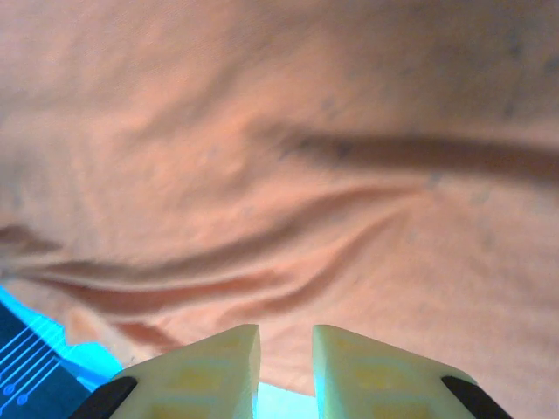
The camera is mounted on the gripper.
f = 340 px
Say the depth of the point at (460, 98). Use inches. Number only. 3.6
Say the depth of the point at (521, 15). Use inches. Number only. 3.0
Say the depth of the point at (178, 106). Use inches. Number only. 5.4
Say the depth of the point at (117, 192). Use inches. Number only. 7.9
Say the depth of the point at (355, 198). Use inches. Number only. 5.0
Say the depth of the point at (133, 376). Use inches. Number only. 2.5
